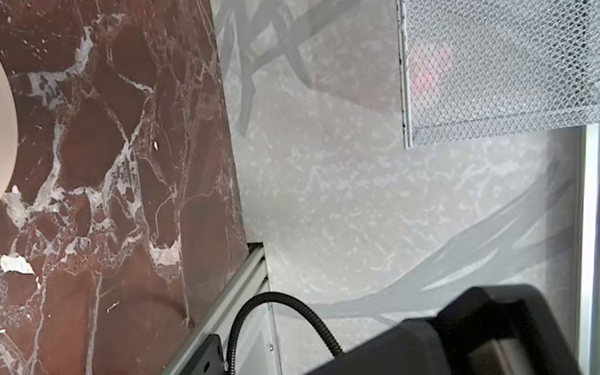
How far off is the surface at 544,11 from whoever took this picture?
[A] 23.1 inches
[B] 44.2 inches

A

Tell me the distance between the camera and the surface at 251,363.
[A] 25.0 inches
[B] 11.5 inches
[C] 2.4 inches
[D] 5.3 inches

A

Compute the depth of the surface at 479,229 in camera coordinates.
[A] 70.7 inches
[B] 26.5 inches
[C] 43.3 inches

B

distance camera the surface at 243,55
[A] 15.5 inches
[B] 44.5 inches
[C] 75.4 inches
[D] 26.2 inches

D

